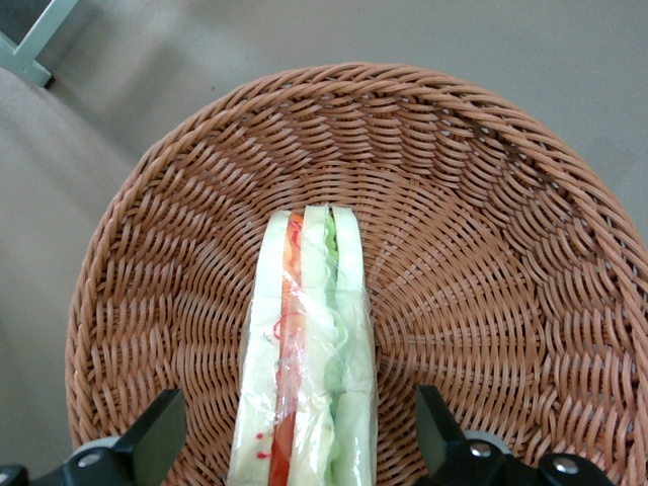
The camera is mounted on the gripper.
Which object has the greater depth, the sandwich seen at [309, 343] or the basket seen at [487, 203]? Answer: The more distant is the basket.
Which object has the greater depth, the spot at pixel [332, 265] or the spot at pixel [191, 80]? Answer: The more distant is the spot at pixel [191, 80].
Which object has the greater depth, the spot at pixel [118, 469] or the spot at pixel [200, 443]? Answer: The more distant is the spot at pixel [200, 443].
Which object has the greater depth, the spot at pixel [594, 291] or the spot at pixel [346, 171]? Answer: The more distant is the spot at pixel [346, 171].
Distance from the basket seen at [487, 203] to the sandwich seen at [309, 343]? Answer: That's roughly 0.131 metres.
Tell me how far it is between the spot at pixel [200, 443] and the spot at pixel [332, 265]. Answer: approx 0.150 metres
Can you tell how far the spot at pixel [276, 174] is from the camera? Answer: Looks like 0.246 metres.
